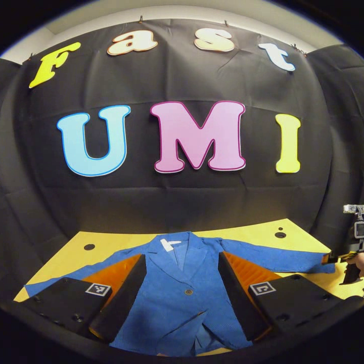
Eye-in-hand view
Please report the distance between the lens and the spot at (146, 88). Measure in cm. 53.6 centimeters
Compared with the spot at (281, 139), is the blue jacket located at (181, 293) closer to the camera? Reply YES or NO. YES
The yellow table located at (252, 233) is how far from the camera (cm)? 64.4 centimeters
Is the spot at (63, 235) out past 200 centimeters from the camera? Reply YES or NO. NO
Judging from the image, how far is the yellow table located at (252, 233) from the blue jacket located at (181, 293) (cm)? 45.7 centimeters
